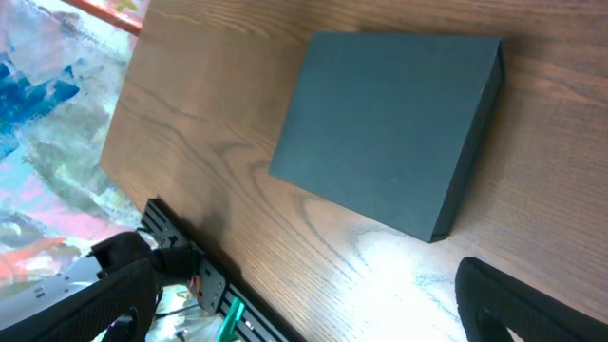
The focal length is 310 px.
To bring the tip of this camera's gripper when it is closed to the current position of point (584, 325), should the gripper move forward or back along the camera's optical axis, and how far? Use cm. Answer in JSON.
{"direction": "back", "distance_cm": 3.4}

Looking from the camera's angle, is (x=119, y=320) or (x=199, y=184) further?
(x=199, y=184)

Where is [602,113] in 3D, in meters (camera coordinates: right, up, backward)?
(0.265, 0.049, -0.268)

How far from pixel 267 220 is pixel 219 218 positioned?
4.42 inches

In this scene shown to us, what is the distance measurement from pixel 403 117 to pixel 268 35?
338 millimetres

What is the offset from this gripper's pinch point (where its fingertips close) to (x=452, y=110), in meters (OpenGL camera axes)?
(0.130, 0.085, -0.169)

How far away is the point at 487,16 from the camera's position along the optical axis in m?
0.331

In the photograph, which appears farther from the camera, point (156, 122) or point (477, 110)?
point (156, 122)

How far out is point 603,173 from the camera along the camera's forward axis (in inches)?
10.36

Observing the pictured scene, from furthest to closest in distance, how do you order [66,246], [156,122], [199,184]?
1. [66,246]
2. [156,122]
3. [199,184]

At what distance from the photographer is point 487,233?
0.307 m

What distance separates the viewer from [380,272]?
0.367 m

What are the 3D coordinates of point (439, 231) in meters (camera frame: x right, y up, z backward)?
(0.126, -0.056, -0.281)

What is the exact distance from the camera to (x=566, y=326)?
0.061 metres

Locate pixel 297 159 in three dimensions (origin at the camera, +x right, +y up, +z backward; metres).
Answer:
(-0.004, 0.012, -0.356)

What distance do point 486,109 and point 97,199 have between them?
1.051 meters

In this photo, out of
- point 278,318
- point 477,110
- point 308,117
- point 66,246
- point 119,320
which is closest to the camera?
point 119,320

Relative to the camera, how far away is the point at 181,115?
0.657m

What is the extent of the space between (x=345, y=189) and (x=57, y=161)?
2.910 ft

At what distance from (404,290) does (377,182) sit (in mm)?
142

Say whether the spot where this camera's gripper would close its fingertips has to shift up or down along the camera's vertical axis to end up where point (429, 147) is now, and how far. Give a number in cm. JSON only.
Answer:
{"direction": "up", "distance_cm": 5.4}

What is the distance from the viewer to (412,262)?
1.138 ft

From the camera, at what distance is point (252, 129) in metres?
0.525

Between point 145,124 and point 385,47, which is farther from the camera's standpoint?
point 145,124

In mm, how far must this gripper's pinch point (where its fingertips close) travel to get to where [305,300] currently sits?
360

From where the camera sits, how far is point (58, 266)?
937 millimetres

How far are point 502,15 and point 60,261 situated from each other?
1.218m
